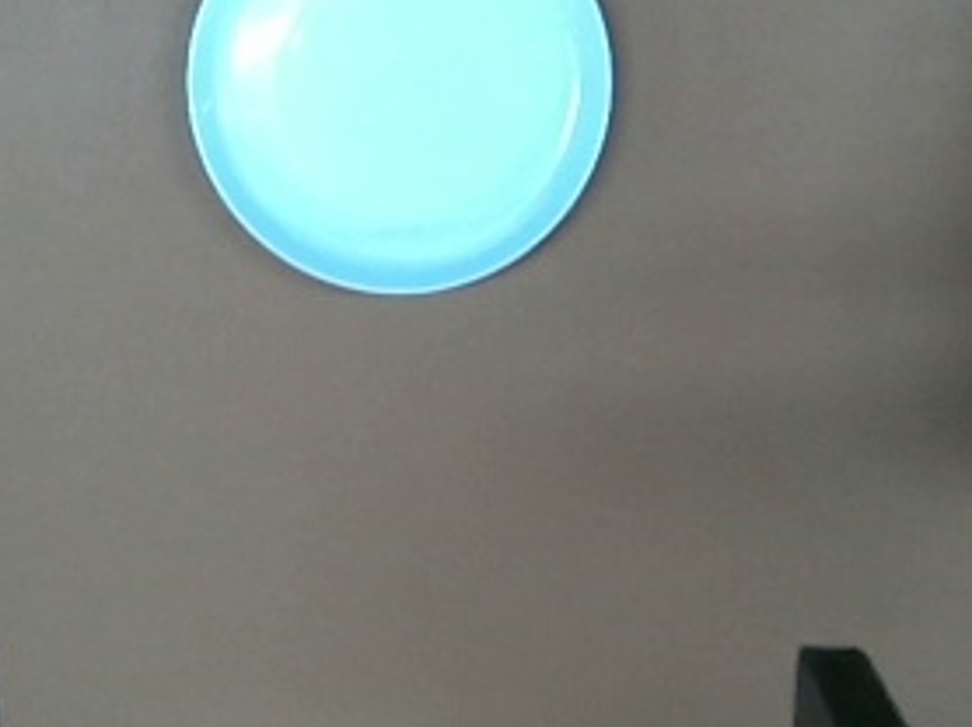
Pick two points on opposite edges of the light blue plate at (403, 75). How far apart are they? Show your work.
Physical size ≈ 18.4 cm
Edges: (190, 80), (610, 80)
Size in pixels = 610 − 190 = 420 px
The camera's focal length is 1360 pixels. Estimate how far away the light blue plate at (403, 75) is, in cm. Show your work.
Depth = focal length × physical size ÷ size in pixels = 1360 × 18.4 ÷ 420 = 59.6 cm
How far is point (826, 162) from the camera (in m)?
0.621
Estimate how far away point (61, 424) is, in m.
0.619
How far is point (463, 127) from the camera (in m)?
0.607
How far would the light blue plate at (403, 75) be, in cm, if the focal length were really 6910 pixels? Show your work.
Depth = focal length × physical size ÷ size in pixels = 6910 × 18.4 ÷ 420 = 302.7 cm
